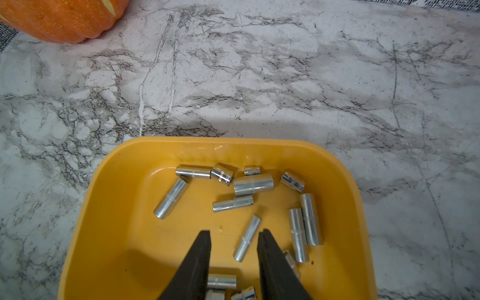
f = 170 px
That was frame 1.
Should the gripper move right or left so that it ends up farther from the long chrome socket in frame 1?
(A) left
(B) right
(B)
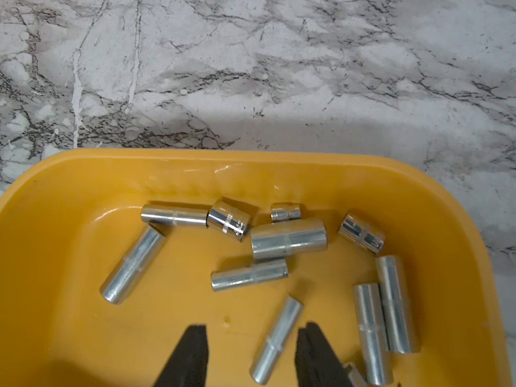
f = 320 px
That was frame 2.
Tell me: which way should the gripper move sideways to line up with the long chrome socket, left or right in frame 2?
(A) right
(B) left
(B)
